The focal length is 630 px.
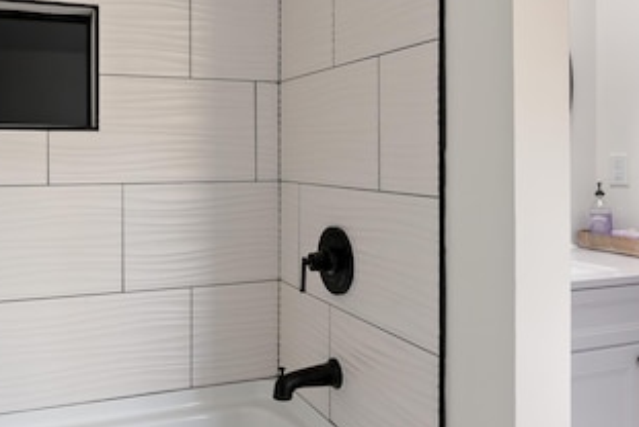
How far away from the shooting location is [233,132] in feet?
5.35

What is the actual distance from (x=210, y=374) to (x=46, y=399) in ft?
1.36

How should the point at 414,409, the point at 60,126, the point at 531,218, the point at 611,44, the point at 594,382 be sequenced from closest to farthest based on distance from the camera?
the point at 531,218 → the point at 414,409 → the point at 60,126 → the point at 594,382 → the point at 611,44

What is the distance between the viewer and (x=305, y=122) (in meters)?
1.55

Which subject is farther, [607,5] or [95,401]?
[607,5]

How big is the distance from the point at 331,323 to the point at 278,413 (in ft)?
0.99

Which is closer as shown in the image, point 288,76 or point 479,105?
point 479,105

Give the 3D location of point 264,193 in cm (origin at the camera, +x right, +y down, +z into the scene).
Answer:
(-16, -6, 169)

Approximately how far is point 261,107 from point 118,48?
1.35 ft

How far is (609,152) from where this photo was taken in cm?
261

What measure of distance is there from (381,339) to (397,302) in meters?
0.10

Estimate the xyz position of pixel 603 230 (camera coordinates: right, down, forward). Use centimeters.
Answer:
(102, 5, 250)

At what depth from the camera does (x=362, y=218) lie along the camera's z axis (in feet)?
4.38

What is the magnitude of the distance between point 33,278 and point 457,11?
1.11 m

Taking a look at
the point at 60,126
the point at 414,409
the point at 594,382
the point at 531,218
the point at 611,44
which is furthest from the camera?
the point at 611,44

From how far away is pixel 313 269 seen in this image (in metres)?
1.44

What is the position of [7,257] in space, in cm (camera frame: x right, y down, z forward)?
(-74, 10, 141)

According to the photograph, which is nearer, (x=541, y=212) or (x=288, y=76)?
(x=541, y=212)

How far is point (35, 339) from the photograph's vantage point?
4.80 ft

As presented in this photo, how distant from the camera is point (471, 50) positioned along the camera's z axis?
1.02m

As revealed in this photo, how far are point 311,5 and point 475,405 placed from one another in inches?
37.1

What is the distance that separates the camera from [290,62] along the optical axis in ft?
5.29

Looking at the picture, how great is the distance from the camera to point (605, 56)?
258cm
